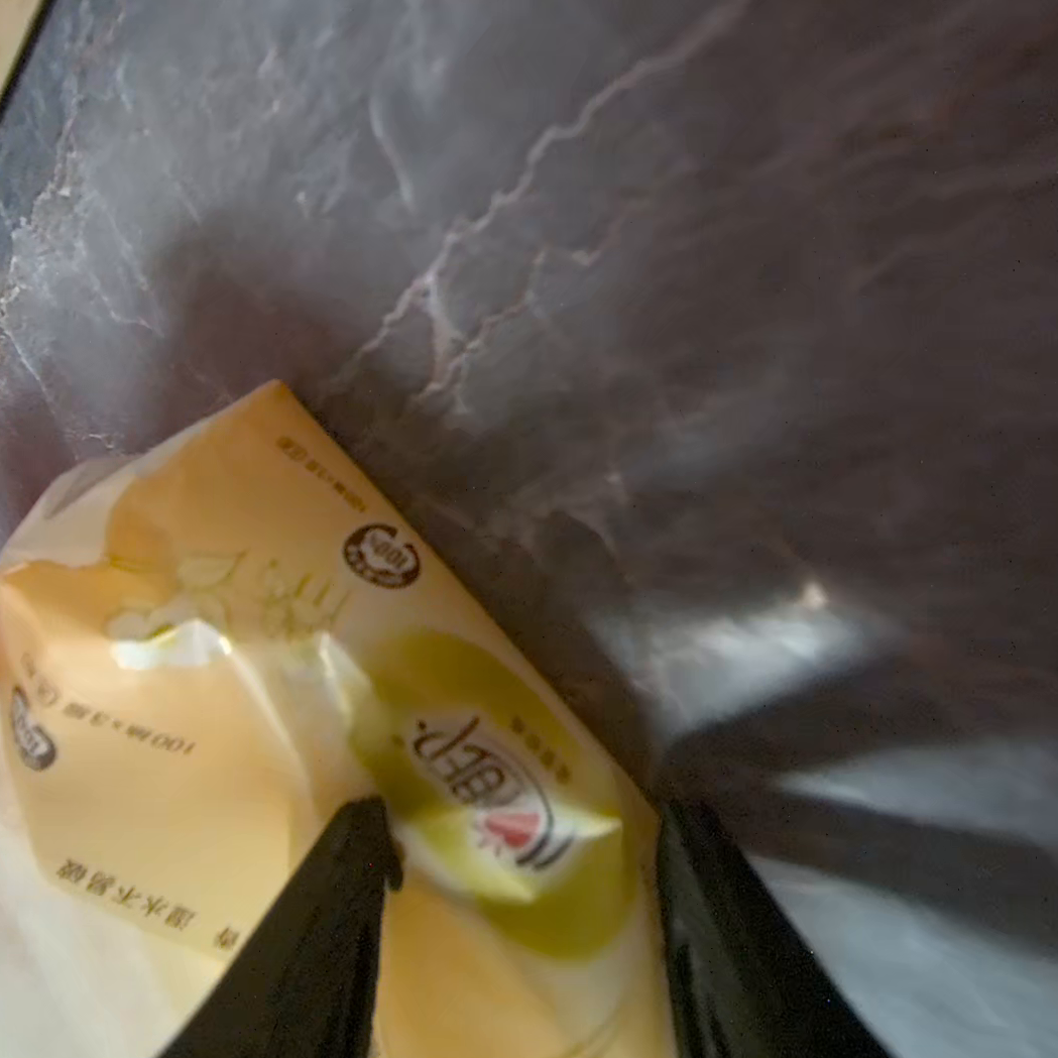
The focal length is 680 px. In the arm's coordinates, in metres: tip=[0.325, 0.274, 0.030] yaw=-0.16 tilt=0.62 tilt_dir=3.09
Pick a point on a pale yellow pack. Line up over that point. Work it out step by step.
Pale yellow pack: pixel (226, 700)
Spot straight below the gripper: (515, 842)
Gap right in the image ≈ -0.030 m
Gap up in the image ≈ 0.024 m
Image right, in the arm's axes = (cos(yaw), sin(yaw)) = (cos(-0.16), sin(-0.16)) = (0.987, -0.159)
Image up, in the arm's axes = (-sin(yaw), cos(yaw)) = (0.159, 0.987)
Move = gap right × image right + gap up × image up = -0.030 × (0.987, -0.159) + 0.024 × (0.159, 0.987) = (-0.026, 0.028) m
New position = tip + move = (0.325, 0.274) + (-0.026, 0.028) = (0.299, 0.302) m
Length of the move = √((-0.026)² + 0.028²) = 0.038 m
Already lined up (within 0.02 m)? 0.038 ≥ 0.02, so no
